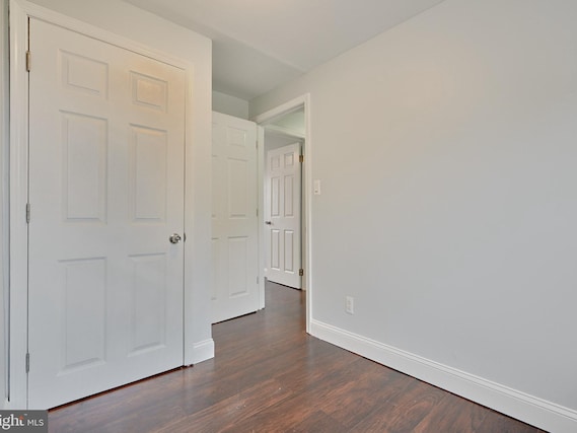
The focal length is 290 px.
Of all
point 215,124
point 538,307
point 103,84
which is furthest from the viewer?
point 215,124

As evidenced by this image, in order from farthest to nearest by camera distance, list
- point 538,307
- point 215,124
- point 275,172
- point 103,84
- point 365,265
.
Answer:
point 275,172 > point 215,124 > point 365,265 > point 103,84 > point 538,307

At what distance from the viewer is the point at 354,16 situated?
1930 mm

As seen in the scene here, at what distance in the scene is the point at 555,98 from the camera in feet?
4.43

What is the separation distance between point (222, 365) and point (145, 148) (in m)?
1.58

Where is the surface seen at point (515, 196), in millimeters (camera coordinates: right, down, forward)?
(1212, -108, 1470)

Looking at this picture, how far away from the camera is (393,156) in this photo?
6.66 ft

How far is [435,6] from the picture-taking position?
179 cm

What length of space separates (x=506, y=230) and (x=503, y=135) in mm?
521

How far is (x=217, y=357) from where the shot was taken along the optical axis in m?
2.19

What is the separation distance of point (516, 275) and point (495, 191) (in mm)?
464

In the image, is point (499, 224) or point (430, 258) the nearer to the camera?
point (499, 224)

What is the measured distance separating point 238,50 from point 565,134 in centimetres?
226

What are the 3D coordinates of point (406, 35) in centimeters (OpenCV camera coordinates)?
(82, -125, 195)

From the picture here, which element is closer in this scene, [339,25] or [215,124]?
[339,25]

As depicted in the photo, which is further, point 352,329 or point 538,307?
point 352,329

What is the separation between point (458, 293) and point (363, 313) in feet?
2.48

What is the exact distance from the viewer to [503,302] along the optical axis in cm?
151

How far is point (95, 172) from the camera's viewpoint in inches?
68.7

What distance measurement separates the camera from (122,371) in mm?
1823

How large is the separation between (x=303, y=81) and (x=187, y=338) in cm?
242

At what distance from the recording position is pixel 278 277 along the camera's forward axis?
14.6 feet

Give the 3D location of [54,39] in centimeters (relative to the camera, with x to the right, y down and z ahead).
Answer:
(-126, -96, 162)
